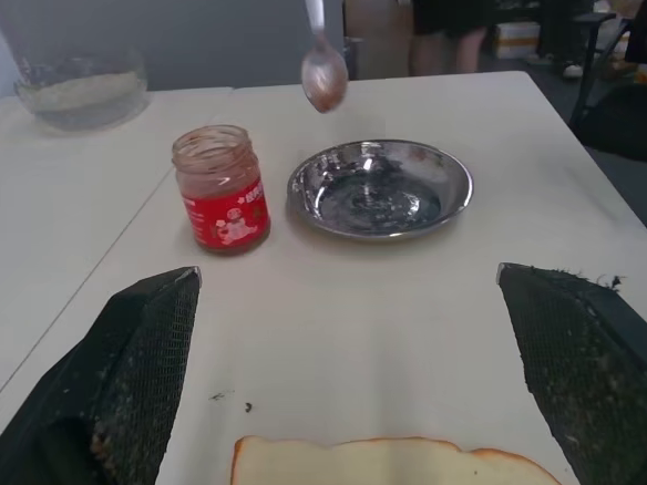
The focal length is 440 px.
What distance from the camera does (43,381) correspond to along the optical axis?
0.060m

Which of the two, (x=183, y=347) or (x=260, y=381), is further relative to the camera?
(x=260, y=381)

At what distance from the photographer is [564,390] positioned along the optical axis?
0.253ft

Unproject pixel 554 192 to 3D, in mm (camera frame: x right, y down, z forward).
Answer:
(183, -40, 345)

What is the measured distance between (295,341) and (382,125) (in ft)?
0.968

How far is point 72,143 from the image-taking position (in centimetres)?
50.9

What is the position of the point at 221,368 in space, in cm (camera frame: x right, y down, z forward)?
(-5.6, 6.8, 23.6)

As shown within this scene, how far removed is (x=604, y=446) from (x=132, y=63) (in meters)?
0.681

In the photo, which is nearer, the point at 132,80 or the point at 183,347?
the point at 183,347

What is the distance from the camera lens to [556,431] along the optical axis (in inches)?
3.13

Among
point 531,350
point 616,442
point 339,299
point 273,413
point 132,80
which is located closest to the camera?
point 616,442

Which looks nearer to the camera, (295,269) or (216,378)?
(216,378)

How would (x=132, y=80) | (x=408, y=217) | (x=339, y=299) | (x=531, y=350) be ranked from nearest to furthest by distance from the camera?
(x=531, y=350) < (x=339, y=299) < (x=408, y=217) < (x=132, y=80)

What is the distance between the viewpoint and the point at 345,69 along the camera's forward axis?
0.298 metres

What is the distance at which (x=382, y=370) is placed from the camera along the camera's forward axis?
228 mm

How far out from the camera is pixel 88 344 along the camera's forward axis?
0.065m

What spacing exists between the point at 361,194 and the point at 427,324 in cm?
14.2

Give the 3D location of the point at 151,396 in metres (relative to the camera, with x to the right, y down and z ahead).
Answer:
(-0.028, 0.025, 0.071)

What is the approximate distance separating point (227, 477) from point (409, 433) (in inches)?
3.28

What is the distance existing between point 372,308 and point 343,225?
84 millimetres

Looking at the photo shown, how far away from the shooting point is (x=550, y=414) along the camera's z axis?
81 mm

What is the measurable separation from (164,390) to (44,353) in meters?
0.226

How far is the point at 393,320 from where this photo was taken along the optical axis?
0.839 feet
